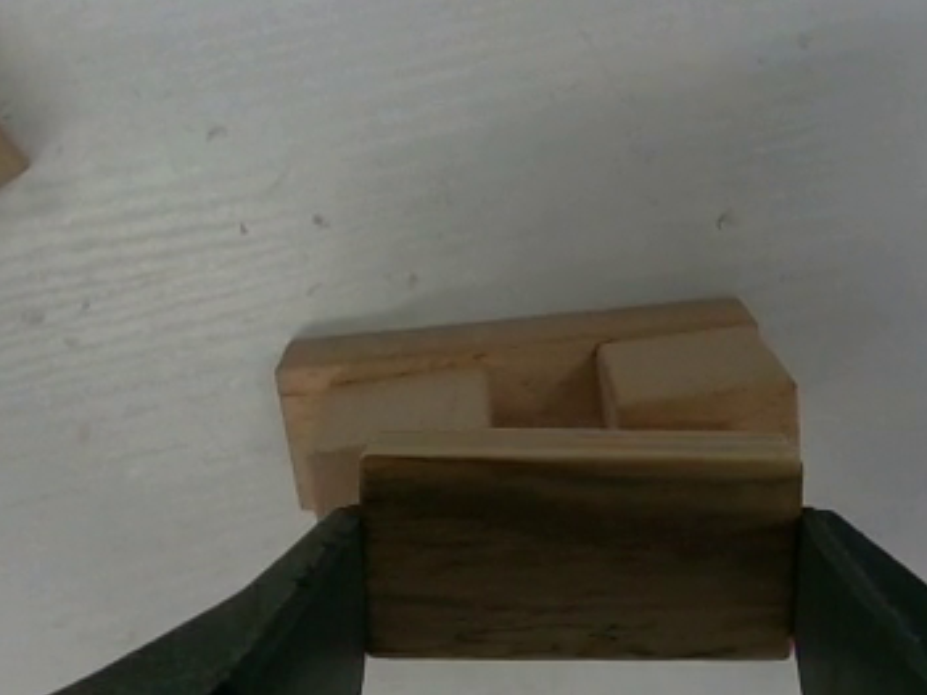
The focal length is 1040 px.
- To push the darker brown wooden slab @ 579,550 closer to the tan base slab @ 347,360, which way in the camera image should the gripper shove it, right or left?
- left
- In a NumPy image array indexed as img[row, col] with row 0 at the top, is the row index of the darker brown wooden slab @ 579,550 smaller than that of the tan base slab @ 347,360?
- no
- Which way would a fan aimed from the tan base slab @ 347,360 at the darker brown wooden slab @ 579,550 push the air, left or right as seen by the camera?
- right
